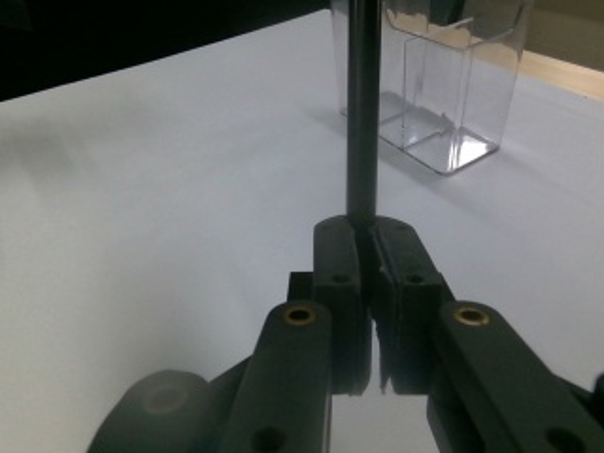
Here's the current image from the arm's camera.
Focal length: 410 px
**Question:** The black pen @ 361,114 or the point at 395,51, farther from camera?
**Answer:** the point at 395,51

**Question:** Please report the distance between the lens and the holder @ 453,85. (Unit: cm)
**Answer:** 22.6 cm

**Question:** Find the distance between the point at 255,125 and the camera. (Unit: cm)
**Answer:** 35.3 cm

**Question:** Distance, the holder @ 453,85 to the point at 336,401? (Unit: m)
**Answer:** 0.177 m

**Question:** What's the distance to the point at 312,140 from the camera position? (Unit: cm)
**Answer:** 32.4 cm

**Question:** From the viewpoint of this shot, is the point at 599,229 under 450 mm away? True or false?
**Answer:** true

